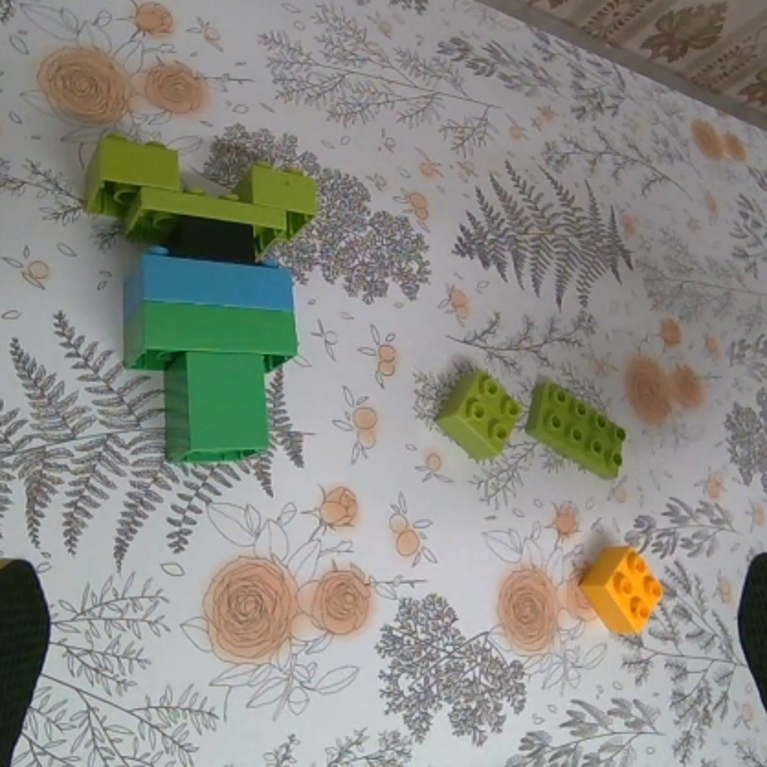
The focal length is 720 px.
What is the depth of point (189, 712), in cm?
26.3
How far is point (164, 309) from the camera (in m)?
0.27
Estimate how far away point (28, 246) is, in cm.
28.6
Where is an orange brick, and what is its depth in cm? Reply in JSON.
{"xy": [621, 588], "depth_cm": 36.3}
